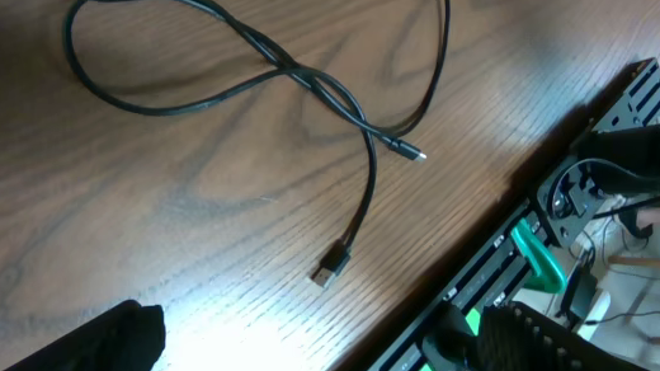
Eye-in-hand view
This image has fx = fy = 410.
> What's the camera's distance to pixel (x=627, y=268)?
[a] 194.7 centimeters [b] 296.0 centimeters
[a]
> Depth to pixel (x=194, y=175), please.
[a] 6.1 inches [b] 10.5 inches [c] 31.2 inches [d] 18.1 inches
[b]
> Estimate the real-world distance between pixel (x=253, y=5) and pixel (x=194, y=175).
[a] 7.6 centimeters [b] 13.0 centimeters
[b]
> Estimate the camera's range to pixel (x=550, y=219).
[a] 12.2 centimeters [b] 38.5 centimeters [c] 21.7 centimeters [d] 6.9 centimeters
[b]
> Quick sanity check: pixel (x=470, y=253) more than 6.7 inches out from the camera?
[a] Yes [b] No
[a]
